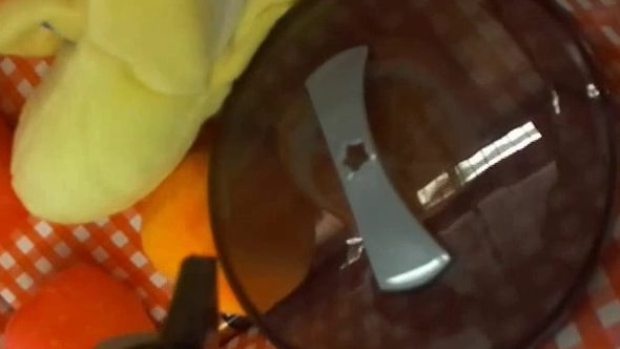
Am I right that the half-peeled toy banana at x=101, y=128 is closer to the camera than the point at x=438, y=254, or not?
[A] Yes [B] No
[B] No
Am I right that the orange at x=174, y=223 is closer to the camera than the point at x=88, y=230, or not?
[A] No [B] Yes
[B] Yes
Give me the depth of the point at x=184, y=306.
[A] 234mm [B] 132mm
[B] 132mm
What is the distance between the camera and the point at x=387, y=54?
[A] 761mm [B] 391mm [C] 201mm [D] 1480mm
[C] 201mm
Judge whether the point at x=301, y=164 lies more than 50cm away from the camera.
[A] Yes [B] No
[B] No
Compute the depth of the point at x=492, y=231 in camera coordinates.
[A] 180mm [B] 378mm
[A] 180mm
